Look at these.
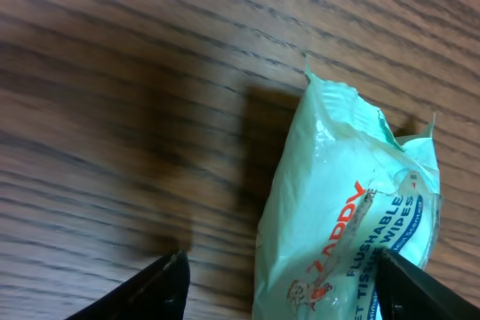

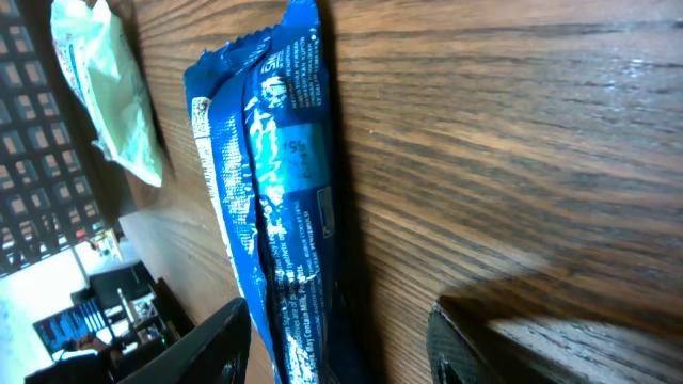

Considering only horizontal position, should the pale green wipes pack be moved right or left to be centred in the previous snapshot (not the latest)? Left
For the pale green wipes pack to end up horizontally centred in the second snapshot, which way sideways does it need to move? Right
